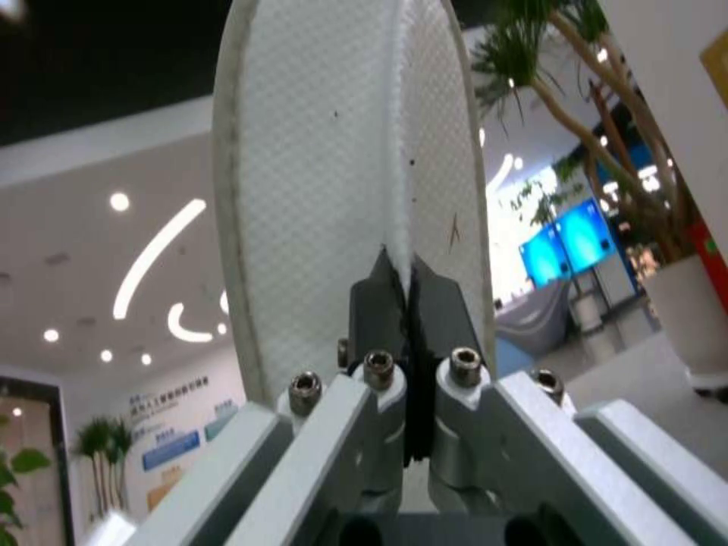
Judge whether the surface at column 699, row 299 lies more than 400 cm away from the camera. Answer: no
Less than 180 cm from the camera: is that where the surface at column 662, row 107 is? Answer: yes
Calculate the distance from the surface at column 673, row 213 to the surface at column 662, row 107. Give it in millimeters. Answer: 507 mm
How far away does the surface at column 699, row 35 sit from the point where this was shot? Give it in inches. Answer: 45.4 in
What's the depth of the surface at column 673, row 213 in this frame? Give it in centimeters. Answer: 161.2 cm
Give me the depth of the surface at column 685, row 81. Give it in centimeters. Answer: 122.3 cm
